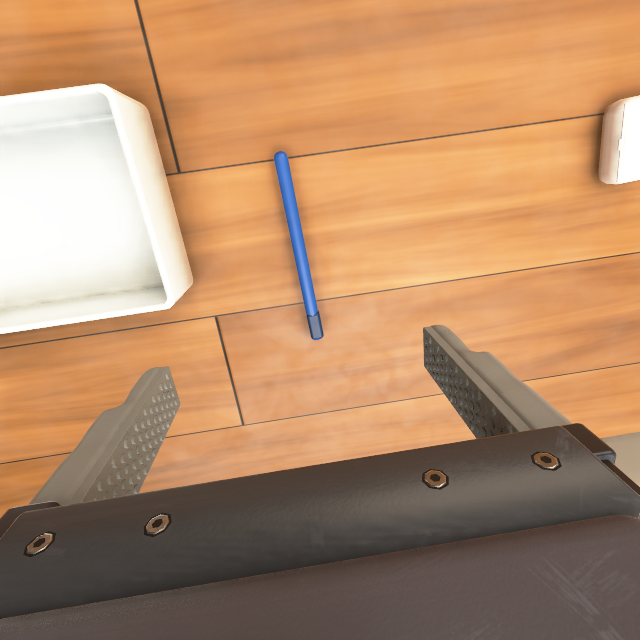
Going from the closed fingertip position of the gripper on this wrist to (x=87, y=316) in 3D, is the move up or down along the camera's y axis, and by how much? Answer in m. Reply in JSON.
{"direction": "up", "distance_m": 0.023}

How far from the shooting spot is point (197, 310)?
0.33 meters

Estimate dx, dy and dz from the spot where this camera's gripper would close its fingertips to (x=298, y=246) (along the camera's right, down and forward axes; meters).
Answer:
(-0.009, -0.080, 0.137)

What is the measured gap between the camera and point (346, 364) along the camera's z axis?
35.7 cm

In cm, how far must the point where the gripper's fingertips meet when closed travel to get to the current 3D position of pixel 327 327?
18.0

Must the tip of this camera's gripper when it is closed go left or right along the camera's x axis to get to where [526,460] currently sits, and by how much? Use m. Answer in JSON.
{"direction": "right", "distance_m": 0.047}

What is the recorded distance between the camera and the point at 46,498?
0.302 ft

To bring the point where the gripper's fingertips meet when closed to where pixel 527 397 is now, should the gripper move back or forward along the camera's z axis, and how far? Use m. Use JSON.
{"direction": "back", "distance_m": 0.058}

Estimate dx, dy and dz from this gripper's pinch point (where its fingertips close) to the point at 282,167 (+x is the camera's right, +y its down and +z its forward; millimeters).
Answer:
(-20, -136, 115)

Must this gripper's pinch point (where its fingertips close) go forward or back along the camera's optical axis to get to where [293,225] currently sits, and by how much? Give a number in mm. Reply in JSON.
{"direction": "forward", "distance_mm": 131}

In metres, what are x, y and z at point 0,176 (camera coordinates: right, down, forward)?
(-0.237, -0.106, 0.272)

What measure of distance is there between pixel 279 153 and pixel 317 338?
0.507ft

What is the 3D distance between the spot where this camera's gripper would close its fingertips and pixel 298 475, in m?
0.09

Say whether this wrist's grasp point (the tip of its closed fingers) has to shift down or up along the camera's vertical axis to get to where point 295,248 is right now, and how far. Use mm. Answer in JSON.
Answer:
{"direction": "up", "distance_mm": 79}

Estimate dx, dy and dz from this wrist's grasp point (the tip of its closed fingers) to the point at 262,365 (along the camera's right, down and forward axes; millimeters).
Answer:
(-46, 23, 188)

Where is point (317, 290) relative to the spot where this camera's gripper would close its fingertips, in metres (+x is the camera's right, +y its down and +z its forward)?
(0.006, -0.047, 0.166)

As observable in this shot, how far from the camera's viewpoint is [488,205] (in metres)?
0.31

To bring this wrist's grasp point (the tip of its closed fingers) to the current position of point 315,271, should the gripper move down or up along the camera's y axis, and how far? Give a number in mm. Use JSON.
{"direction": "up", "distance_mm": 63}
